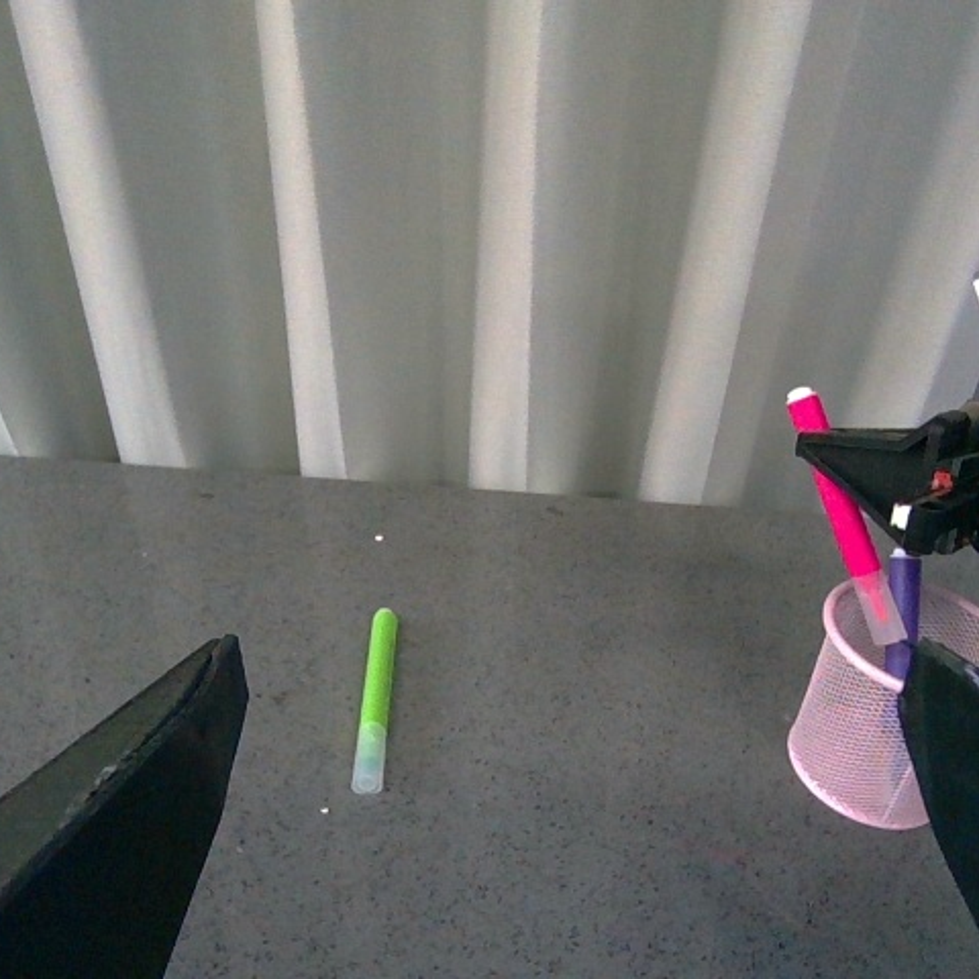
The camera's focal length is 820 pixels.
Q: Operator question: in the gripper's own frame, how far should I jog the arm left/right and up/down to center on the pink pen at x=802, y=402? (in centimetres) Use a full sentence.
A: The gripper should go 13.5 centimetres to the right and 7.8 centimetres down.
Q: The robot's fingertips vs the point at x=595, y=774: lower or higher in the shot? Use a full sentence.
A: The robot's fingertips are higher in the shot.
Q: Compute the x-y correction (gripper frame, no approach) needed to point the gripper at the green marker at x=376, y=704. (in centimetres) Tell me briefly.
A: Move 7.2 centimetres to the left and 25.5 centimetres down.
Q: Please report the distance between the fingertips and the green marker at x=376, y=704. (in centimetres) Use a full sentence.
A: Measured at the fingertips, my distance to the green marker at x=376, y=704 is 37.0 centimetres.
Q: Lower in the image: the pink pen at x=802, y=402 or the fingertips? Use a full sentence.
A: In the image, the fingertips appear lower than the pink pen at x=802, y=402.
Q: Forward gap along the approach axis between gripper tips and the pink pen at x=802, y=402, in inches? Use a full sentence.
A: Counting only the direction the gripper points, the pink pen at x=802, y=402 is ahead of the jaw tips by 10.6 inches.
